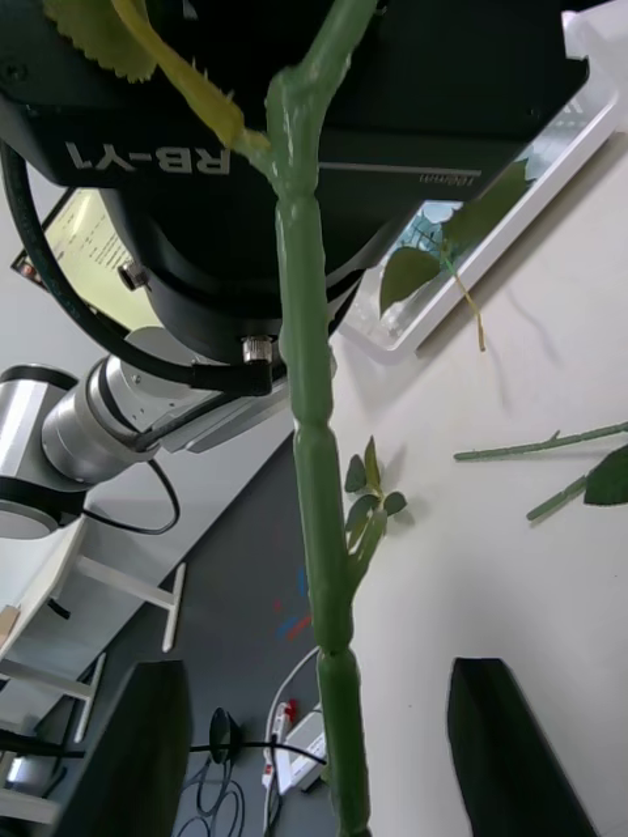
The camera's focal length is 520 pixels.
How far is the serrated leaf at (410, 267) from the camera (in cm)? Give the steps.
True size ≈ 7.5 cm
Edge pixels: (379, 290), (429, 254)
Size in the image = √((429 − 379)² + (290 − 254)²) = 62 px
Depth = focal length × true size ÷ size in the image = 520 × 7.5 ÷ 62 = 62.9 cm
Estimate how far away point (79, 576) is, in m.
3.239
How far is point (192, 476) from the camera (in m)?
2.953
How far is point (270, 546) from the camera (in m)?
2.444
